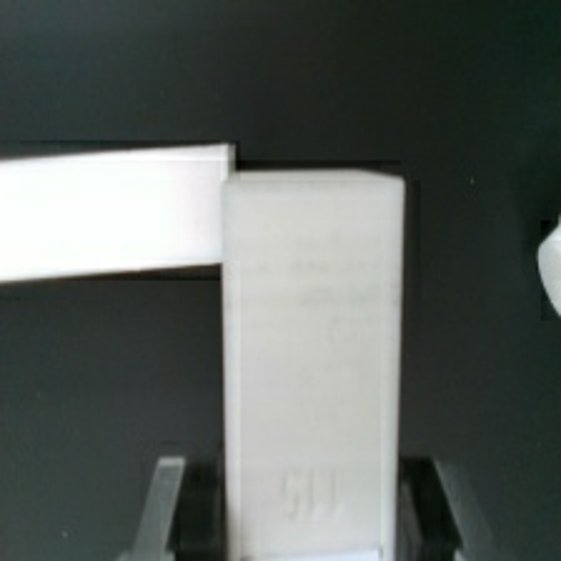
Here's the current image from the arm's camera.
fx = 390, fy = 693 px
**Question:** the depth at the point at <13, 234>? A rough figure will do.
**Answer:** About 0.12 m.

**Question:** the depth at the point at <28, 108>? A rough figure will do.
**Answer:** About 0.15 m.

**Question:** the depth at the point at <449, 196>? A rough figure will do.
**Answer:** About 0.15 m.

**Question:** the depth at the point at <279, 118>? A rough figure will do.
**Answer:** About 0.15 m.

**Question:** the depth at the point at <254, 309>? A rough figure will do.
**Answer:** About 0.08 m.

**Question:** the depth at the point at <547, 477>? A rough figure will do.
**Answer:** About 0.17 m.

